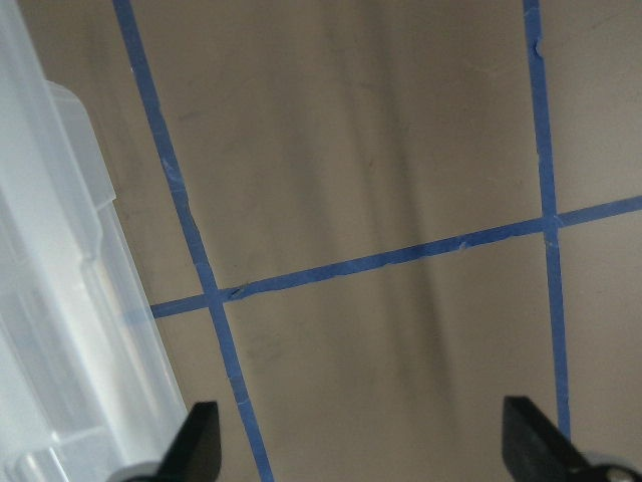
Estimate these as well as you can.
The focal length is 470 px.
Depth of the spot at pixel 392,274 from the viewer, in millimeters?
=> 323 millimeters
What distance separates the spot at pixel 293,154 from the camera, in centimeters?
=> 29.6 centimeters
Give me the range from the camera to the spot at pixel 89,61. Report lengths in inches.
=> 10.7 inches
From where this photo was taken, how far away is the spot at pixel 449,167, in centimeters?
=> 30.5 centimeters
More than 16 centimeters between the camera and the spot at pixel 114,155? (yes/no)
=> yes
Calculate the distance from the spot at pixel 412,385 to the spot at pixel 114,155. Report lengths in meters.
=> 0.261 meters
